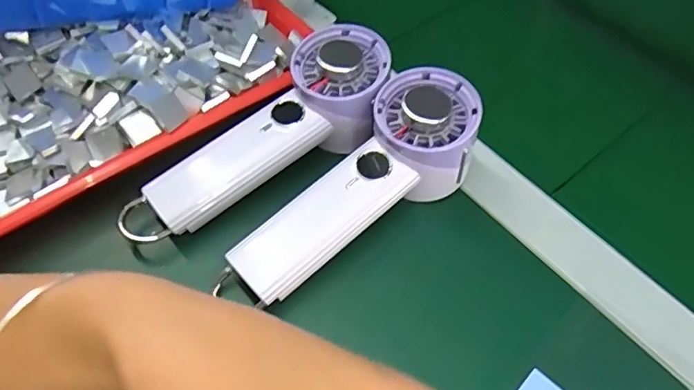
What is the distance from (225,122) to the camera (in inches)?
13.80

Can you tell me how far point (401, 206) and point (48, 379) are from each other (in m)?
0.23

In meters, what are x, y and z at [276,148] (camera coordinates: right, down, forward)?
(-0.044, -0.029, 0.337)

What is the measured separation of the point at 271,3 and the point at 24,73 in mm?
185

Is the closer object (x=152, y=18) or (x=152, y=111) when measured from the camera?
(x=152, y=111)

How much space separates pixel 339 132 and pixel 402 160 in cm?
5.4

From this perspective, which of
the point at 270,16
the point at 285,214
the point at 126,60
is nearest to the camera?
the point at 285,214

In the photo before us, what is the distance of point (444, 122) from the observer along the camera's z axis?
0.32m

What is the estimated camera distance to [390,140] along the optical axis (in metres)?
0.32

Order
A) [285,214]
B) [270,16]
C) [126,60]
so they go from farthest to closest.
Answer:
[270,16], [126,60], [285,214]

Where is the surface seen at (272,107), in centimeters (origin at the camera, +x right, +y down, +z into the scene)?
(-4.9, -5.7, 35.0)

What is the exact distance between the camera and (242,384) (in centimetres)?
13.0

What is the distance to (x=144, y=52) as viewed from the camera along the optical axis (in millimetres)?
362

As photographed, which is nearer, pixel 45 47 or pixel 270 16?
pixel 45 47

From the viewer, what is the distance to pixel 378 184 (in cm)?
31.9

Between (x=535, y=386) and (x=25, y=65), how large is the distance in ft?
1.23

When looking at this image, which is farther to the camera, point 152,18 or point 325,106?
point 152,18

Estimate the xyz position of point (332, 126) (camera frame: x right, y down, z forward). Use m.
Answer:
(-0.009, -0.044, 0.352)

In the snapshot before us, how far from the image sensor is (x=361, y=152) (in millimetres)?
329

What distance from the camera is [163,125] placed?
1.152 feet

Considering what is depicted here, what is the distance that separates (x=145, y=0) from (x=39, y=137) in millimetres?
121

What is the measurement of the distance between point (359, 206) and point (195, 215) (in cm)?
9.7

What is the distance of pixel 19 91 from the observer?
0.36 metres
